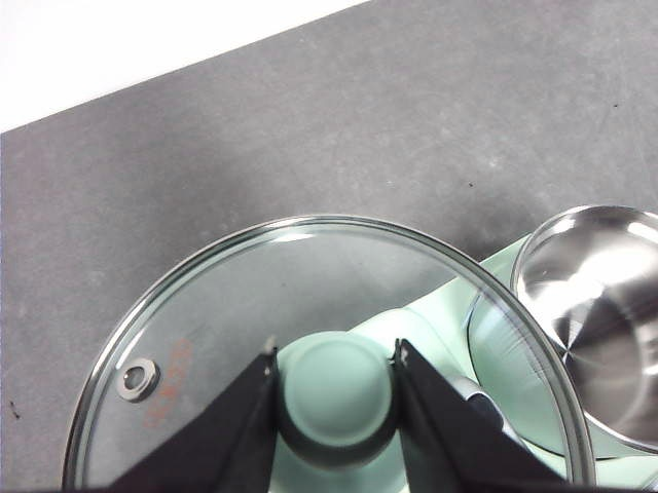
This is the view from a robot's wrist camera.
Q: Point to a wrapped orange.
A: Not in this picture.
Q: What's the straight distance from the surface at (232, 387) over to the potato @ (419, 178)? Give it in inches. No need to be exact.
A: Not visible.
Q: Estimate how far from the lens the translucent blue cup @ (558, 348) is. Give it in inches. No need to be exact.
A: No translucent blue cup visible.
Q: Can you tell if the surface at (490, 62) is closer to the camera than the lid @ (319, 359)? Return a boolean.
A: False
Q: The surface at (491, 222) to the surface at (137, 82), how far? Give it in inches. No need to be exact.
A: 16
